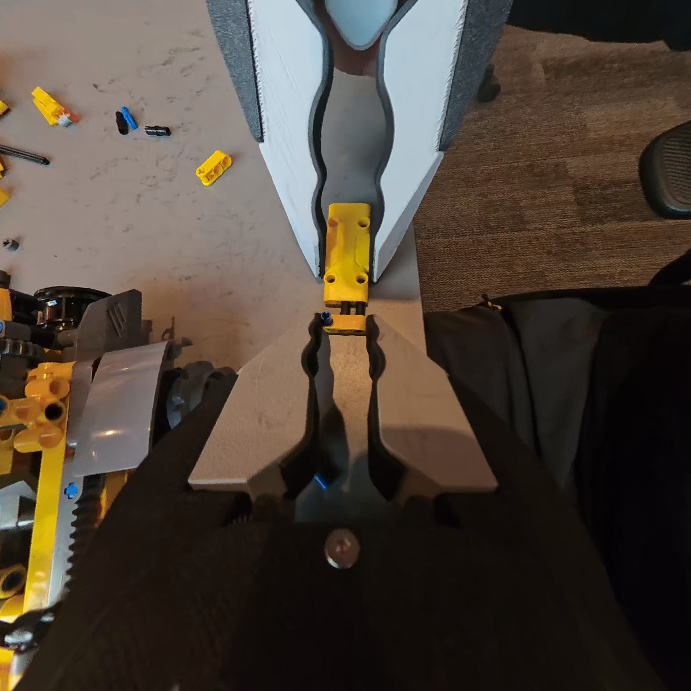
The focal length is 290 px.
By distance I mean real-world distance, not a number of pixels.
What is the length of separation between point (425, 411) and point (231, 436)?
5.2 centimetres

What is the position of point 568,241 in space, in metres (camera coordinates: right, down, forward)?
(0.666, -0.310, 0.866)

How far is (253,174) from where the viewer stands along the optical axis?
7.31 inches

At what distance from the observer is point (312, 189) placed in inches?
4.89

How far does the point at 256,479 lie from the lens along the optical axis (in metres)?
0.064

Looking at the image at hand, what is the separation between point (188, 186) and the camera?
7.41 inches

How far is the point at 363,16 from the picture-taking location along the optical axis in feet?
0.358

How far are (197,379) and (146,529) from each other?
0.074 metres

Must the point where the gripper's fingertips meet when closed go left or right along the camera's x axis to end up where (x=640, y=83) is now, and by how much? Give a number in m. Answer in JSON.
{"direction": "right", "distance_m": 0.986}

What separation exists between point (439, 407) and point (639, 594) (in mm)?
191

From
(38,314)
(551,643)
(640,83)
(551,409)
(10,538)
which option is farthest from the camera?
(640,83)

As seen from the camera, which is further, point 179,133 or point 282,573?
point 179,133

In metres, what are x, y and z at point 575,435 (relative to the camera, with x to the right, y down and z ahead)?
(0.166, 0.065, 0.208)

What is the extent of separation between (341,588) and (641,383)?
0.810 feet

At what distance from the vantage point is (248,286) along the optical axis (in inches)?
6.58

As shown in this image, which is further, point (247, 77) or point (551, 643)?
point (247, 77)

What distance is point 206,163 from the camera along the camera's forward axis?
0.182 m

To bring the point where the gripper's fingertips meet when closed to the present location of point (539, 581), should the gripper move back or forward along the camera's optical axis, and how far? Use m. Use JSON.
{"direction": "back", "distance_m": 0.103}

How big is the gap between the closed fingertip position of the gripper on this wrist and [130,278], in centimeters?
13.5

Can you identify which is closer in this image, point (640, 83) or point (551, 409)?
point (551, 409)

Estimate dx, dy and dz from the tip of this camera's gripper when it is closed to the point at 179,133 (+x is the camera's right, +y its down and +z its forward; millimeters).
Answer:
(-114, -131, 47)

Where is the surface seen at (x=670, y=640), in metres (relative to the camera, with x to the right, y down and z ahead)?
(0.160, 0.145, 0.142)

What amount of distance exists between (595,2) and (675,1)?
0.044m

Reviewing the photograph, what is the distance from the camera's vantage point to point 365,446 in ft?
0.461

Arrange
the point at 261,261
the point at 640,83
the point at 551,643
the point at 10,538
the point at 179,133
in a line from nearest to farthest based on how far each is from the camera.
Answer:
the point at 551,643 < the point at 10,538 < the point at 261,261 < the point at 179,133 < the point at 640,83

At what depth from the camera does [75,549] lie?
88 mm

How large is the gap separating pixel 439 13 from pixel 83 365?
16.6 cm
